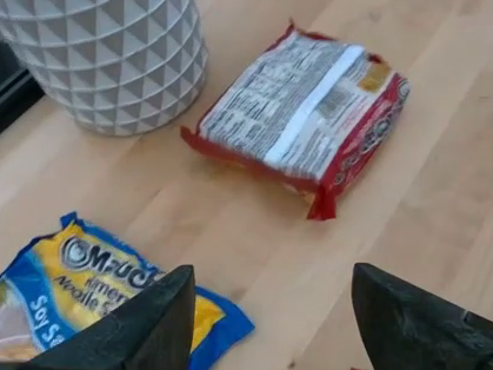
gap fingertips the plant pot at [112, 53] - 189 mm.
the yellow-and-blue noodle packet side relative to gripper (left/right) - Left.
end effector to the yellow-and-blue noodle packet axial - 103 mm.
